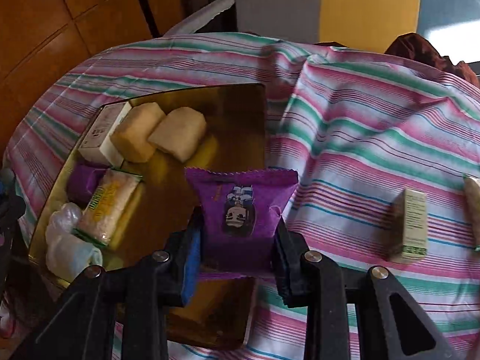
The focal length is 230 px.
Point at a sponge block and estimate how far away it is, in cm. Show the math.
Position in the image: (177, 136)
Edges: (166, 152), (196, 110)
Span in pixels = √((196 - 166)² + (152 - 110)²) = 52 px
Actual span ≈ 6.6 cm
Distance = focal length · actual span / span in pixels = 230 · 6.6 / 52 = 29.2 cm
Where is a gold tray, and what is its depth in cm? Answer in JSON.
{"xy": [216, 317], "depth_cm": 17.1}
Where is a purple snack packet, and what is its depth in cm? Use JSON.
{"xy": [243, 207], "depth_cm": 10.2}
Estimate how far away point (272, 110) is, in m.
0.308
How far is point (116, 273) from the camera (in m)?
0.068
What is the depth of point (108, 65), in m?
0.568
